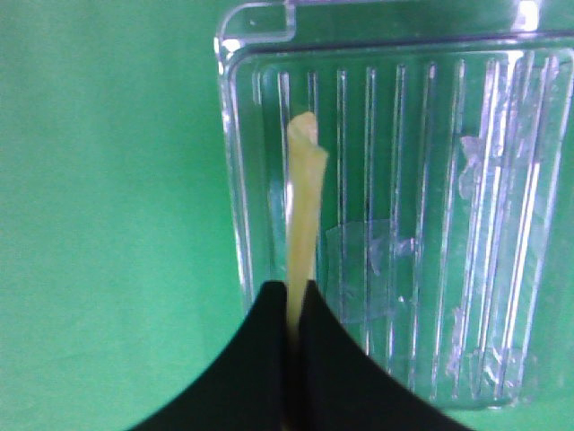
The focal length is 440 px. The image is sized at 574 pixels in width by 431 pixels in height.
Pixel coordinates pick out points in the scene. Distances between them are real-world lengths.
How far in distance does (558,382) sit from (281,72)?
0.205m

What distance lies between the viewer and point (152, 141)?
0.581 ft

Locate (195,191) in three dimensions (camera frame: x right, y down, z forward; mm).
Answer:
(-38, -2, 185)

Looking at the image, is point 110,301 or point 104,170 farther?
point 110,301

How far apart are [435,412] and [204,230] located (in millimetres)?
141

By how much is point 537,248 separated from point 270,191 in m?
0.119

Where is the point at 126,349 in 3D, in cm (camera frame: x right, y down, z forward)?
(-7.5, 7.3, 21.2)

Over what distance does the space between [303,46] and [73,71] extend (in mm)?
86

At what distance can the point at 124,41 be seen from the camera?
16.4 cm

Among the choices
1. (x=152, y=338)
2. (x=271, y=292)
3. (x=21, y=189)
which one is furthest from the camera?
(x=152, y=338)

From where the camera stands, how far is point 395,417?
6.1cm

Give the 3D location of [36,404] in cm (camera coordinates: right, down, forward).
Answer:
(-12.4, 10.4, 22.2)

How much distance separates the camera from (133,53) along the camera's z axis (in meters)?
0.165

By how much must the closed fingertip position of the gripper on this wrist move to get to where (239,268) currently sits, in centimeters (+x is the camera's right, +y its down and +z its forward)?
(-2.0, 0.1, 7.7)

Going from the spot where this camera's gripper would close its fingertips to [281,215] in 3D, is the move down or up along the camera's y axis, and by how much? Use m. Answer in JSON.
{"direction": "up", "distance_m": 0.024}

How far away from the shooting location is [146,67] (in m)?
0.167

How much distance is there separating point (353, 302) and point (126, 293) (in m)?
0.104

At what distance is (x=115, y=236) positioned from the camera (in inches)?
7.54

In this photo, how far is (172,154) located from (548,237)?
164mm

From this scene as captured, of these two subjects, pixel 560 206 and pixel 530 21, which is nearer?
pixel 530 21

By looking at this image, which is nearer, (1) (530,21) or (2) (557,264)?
(1) (530,21)

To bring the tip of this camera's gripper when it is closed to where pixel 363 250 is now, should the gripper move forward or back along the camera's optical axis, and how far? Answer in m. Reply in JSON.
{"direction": "forward", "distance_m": 0.073}

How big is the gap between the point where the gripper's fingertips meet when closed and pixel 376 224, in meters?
0.082

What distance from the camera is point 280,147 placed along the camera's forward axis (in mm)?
178

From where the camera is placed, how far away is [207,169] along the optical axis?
0.181m

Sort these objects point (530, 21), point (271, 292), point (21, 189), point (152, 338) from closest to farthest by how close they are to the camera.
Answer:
point (271, 292), point (530, 21), point (21, 189), point (152, 338)

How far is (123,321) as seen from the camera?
0.207 metres
